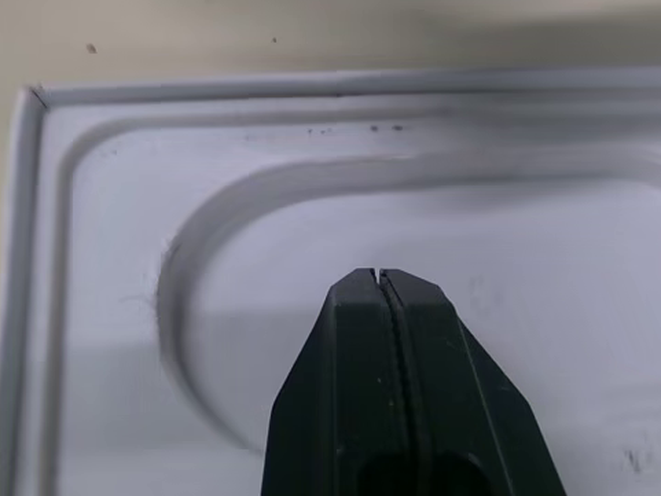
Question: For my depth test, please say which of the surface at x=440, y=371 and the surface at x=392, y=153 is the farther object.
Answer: the surface at x=392, y=153

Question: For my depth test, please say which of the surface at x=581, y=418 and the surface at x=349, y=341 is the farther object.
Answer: the surface at x=581, y=418

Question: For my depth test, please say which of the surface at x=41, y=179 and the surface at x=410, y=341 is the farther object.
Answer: the surface at x=41, y=179

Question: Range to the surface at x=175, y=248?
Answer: 10.4 centimeters

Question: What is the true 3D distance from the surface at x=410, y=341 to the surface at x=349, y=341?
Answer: 0.8 centimeters

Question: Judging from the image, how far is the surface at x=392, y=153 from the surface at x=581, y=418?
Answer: 6.5 centimeters

